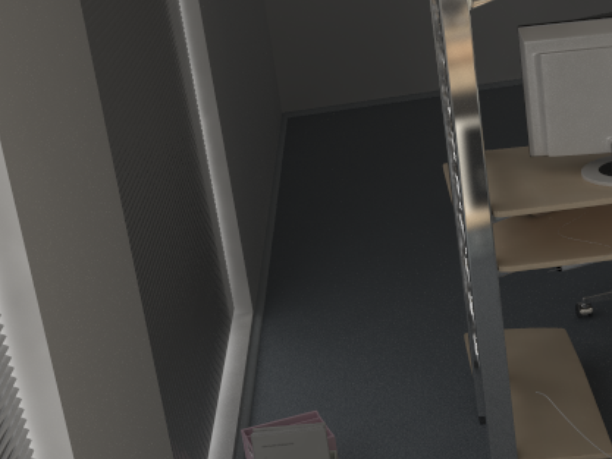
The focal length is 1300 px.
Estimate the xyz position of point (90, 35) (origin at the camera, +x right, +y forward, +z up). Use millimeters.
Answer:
(-529, 3159, 476)

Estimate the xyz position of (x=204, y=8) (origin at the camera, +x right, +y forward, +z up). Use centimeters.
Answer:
(-39, 494, 85)

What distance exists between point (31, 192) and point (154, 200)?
5.05ft

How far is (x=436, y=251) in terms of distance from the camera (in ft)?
18.7

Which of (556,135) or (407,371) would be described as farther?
(407,371)

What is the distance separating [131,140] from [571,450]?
4.98 ft

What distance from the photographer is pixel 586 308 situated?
485 cm

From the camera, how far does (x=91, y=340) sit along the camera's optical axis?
8.22 ft

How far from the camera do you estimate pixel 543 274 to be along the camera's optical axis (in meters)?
5.30

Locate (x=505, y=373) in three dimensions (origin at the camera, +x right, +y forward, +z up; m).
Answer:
(0.55, 3.66, -0.40)

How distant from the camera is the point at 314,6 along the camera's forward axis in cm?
790

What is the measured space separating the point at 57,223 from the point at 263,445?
154 centimetres

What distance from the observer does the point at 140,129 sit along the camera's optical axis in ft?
12.0

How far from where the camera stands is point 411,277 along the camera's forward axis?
17.9 ft

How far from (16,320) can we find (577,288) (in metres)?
3.33

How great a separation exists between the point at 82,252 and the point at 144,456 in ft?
1.86

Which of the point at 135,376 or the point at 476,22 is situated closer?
the point at 135,376

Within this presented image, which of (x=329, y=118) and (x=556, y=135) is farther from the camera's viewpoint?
(x=329, y=118)

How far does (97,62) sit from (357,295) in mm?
2373

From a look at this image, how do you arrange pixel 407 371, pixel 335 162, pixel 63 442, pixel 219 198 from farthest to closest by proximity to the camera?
pixel 335 162, pixel 219 198, pixel 407 371, pixel 63 442

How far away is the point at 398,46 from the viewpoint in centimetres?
798

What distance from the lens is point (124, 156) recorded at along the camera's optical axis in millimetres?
3397

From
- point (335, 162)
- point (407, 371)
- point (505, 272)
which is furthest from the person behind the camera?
point (335, 162)
